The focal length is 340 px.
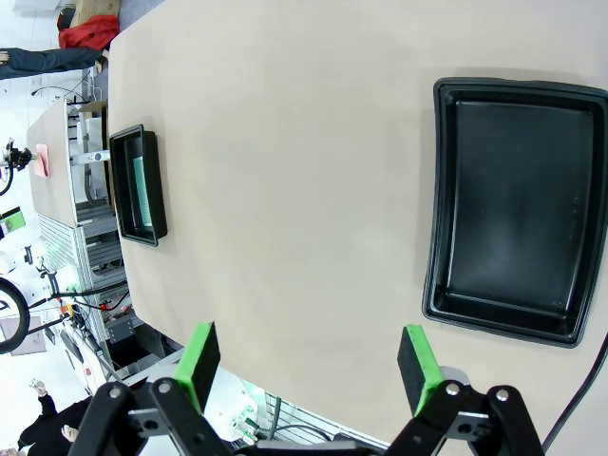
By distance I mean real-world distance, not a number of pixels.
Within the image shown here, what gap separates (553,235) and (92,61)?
302.3cm

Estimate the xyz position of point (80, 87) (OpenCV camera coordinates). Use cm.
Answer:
(-204.8, -137.5, 242.5)

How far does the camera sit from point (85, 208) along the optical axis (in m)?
1.961

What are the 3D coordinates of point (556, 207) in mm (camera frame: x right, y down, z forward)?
(195, -23, 210)

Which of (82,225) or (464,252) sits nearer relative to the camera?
(464,252)

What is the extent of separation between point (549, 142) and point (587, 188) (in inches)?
1.83

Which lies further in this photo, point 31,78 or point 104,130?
point 31,78

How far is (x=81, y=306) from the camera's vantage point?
1.408 meters

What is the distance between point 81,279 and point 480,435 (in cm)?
171.0

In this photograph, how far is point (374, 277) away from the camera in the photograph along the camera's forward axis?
32.2cm

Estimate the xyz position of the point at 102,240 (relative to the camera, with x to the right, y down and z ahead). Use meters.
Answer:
(-1.354, 0.021, 2.010)

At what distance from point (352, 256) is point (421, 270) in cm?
7.0

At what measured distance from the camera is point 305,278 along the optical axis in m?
0.372

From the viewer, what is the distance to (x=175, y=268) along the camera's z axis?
1.736 feet

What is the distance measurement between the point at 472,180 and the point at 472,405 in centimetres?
20.4

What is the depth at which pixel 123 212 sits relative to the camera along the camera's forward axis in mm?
553

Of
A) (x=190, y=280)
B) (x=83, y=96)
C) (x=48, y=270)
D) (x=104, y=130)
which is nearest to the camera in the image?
(x=190, y=280)

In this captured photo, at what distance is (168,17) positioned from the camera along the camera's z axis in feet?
1.349

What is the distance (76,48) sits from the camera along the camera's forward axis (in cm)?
192.8

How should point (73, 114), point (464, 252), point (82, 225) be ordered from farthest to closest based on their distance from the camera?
point (73, 114), point (82, 225), point (464, 252)

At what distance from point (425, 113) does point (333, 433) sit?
61.0 centimetres

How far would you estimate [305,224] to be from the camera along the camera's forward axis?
1.164ft
